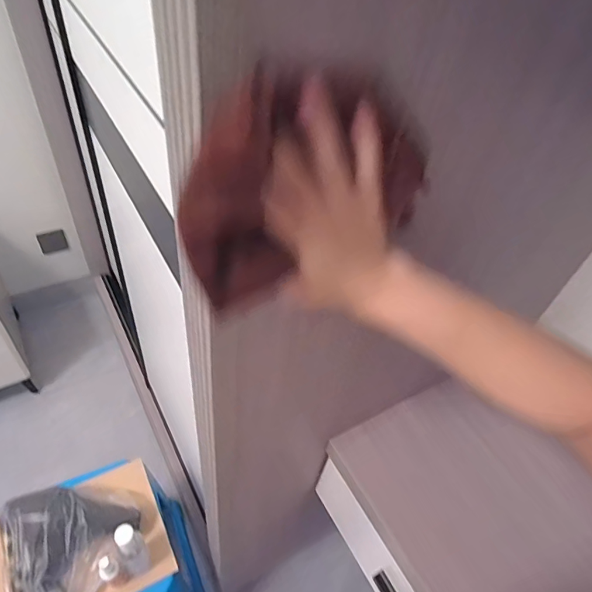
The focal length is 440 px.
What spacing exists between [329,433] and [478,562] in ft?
0.819

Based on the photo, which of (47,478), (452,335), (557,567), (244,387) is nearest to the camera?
(452,335)

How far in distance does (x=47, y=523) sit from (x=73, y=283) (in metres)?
0.957

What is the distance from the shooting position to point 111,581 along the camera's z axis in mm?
746

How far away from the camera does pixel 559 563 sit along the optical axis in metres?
0.586

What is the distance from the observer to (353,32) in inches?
8.29

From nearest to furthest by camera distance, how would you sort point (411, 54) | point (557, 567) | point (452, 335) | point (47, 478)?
point (411, 54)
point (452, 335)
point (557, 567)
point (47, 478)

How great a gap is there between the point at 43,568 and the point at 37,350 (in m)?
0.962

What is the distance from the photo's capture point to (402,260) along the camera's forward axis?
0.306 metres

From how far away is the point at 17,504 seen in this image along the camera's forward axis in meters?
0.741

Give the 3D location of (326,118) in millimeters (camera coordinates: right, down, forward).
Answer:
(15, -89, 225)

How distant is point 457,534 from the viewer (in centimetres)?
58.9

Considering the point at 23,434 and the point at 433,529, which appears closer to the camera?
the point at 433,529

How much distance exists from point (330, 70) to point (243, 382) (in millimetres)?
269

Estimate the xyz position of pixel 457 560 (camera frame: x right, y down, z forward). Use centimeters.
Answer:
(20.3, 33.4, 56.2)

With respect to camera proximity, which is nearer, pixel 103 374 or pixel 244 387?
pixel 244 387

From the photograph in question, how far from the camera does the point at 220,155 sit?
19.8 centimetres

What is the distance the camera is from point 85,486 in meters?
0.788

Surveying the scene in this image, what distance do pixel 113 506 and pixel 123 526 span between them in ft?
0.386

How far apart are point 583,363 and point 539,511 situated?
1.404 ft

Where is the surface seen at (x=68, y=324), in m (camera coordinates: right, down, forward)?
(-0.791, 0.100, 1.529)

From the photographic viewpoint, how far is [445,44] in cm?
24.8

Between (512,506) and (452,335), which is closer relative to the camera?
(452,335)
